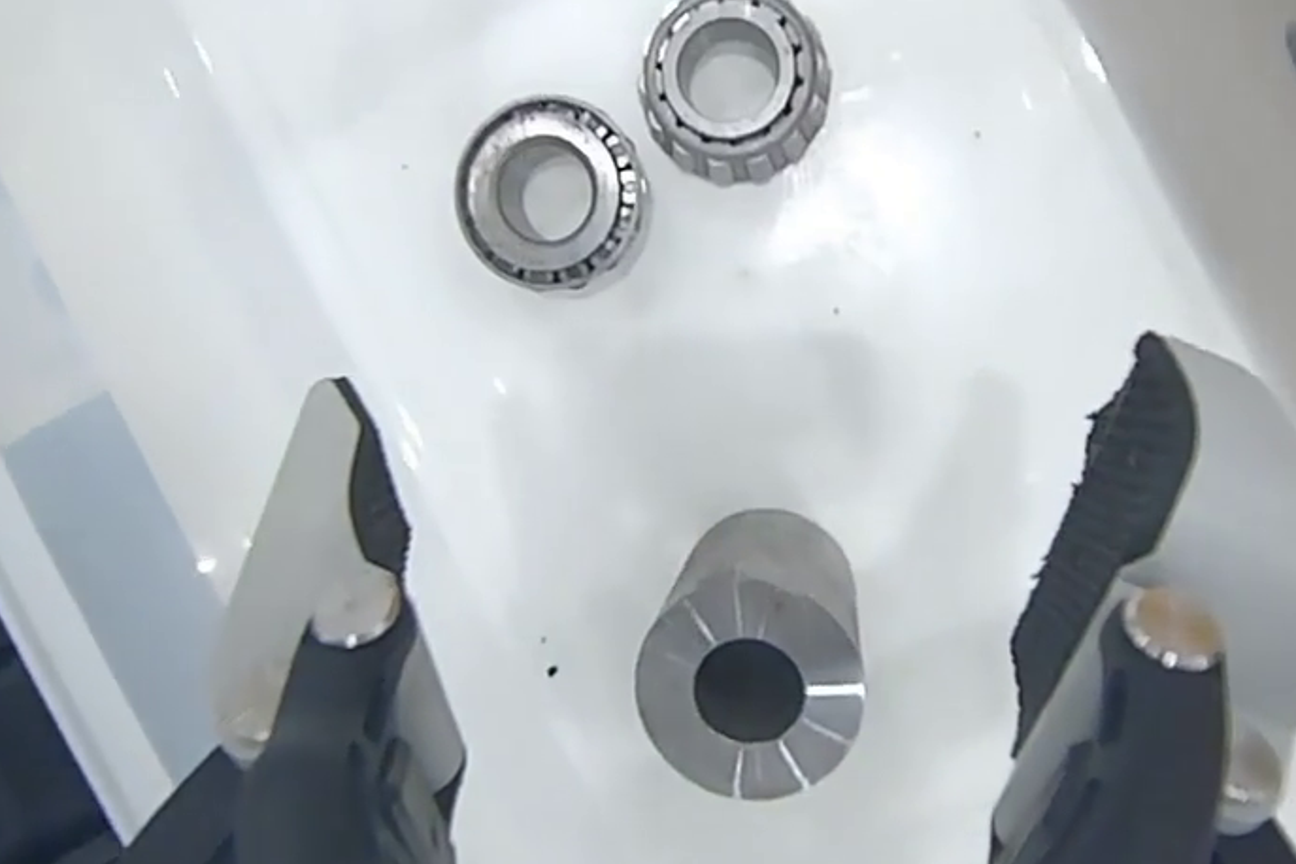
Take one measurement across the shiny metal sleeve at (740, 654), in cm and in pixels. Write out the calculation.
Physical span ≈ 3.6 cm
Edges: (640, 654), (861, 654)
Span in pixels = 861 − 640 = 221 px
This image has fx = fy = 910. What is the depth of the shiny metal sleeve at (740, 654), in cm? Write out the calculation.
Depth = focal length × physical span ÷ span in pixels = 910 × 3.6 ÷ 221 = 14.8 cm
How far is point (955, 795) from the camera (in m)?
0.191
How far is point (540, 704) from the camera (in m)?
0.203
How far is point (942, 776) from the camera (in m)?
0.191
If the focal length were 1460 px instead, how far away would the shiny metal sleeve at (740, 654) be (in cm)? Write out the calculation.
Depth = focal length × physical span ÷ span in pixels = 1460 × 3.6 ÷ 221 = 23.8 cm
